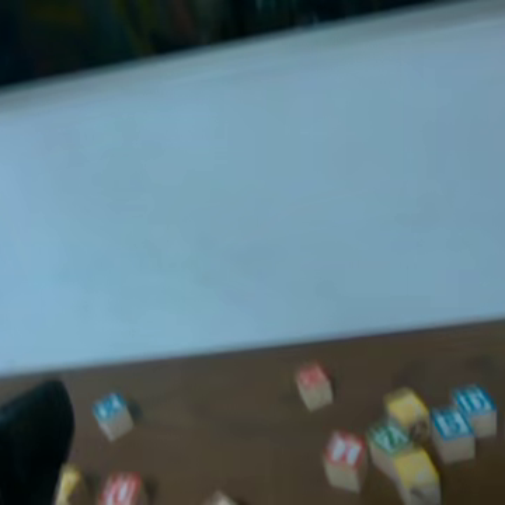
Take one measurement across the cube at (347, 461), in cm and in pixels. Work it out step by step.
Real size ≈ 4.1 cm
Edge pixels: (323, 455), (366, 466)
Size in pixels = √((366 − 323)² + (466 − 455)²) = 44 px
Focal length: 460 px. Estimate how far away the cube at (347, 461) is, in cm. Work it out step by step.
Depth = focal length × real size ÷ size in pixels = 460 × 4.1 ÷ 44 = 42.9 cm
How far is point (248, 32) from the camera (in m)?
0.553
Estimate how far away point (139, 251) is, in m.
0.582
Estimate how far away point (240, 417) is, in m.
0.521
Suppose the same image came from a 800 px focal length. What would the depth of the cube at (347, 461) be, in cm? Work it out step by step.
Depth = focal length × real size ÷ size in pixels = 800 × 4.1 ÷ 44 = 74.5 cm
